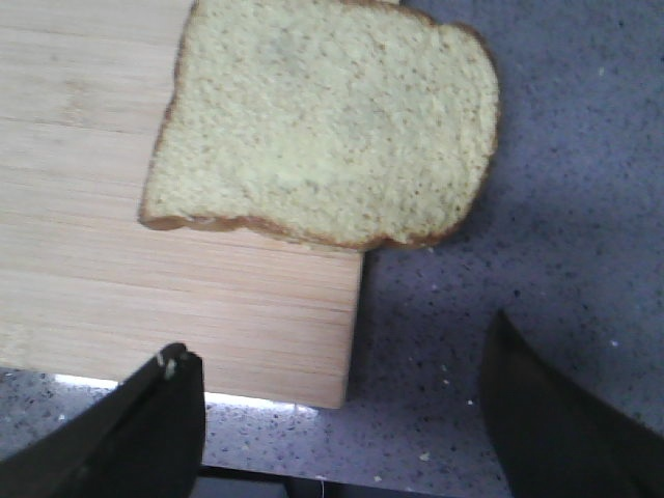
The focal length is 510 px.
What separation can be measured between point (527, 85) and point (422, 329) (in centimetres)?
13.1

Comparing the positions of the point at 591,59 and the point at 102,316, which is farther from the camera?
the point at 591,59

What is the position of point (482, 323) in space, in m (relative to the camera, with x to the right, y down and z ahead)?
(0.071, 0.040, 0.236)

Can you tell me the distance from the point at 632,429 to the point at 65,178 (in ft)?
0.776

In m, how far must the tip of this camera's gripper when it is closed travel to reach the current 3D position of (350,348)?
0.106

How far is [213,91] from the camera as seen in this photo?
0.225 m

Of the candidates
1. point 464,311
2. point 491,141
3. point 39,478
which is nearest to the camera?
point 39,478

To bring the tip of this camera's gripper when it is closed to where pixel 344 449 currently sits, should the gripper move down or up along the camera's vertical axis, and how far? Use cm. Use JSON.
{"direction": "down", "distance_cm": 6.3}

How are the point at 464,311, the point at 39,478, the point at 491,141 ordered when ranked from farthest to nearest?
the point at 464,311 → the point at 491,141 → the point at 39,478

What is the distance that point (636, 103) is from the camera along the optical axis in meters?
0.251

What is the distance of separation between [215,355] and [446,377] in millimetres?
104

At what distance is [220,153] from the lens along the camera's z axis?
22.0 centimetres

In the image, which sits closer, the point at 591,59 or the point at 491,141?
the point at 491,141

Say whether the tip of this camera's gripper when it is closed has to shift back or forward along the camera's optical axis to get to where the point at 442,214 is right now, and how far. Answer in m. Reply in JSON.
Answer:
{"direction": "forward", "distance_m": 0.094}

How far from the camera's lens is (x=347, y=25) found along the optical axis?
0.226m

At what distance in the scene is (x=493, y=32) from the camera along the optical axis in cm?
26.0

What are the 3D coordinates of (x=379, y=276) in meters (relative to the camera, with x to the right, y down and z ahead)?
(0.024, 0.019, 0.241)

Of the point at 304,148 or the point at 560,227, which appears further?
the point at 560,227

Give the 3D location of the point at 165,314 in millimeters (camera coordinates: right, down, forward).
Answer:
(-71, 34, 225)

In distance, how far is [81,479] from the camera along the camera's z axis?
67 millimetres

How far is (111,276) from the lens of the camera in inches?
8.98

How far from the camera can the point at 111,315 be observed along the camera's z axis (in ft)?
0.738

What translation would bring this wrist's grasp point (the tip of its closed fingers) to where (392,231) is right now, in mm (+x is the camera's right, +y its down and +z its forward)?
(23, -34, 93)

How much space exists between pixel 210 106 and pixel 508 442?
180 mm

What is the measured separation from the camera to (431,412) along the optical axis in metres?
0.230

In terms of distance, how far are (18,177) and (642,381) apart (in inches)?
11.68

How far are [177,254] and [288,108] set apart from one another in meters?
0.082
